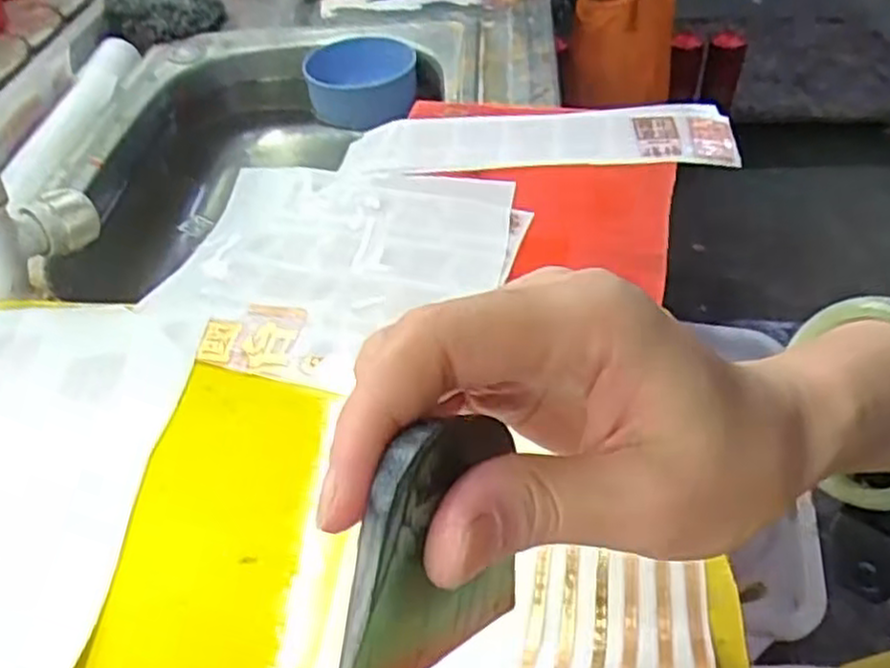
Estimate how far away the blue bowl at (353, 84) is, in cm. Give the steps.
Edges: (304, 80), (417, 80)
Physical size: about 11.2 cm
Size in the image = 417 - 304 = 113 px
Focal length: about 750 px
Depth = focal length * physical size / size in the image = 750 * 11.2 / 113 = 74.3 cm
